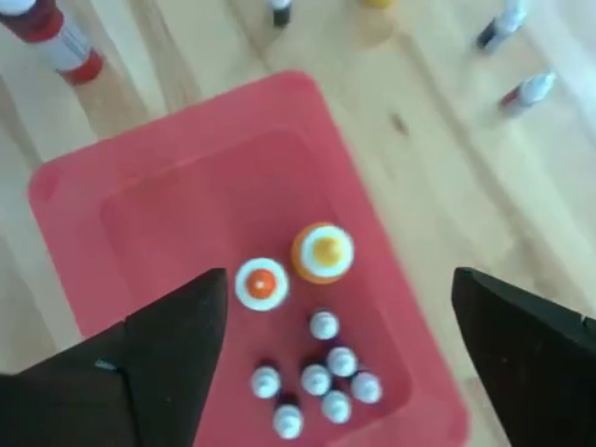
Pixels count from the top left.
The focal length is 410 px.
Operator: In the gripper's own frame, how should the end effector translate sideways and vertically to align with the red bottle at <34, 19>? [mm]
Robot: Left: 180 mm and up: 87 mm.
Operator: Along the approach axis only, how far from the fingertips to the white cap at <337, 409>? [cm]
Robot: Roughly 10.9 cm.
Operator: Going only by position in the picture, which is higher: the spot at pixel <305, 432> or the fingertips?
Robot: The fingertips.
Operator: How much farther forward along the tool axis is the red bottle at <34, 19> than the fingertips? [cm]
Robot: Roughly 17.6 cm.
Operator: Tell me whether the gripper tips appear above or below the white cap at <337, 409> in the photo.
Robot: Above.
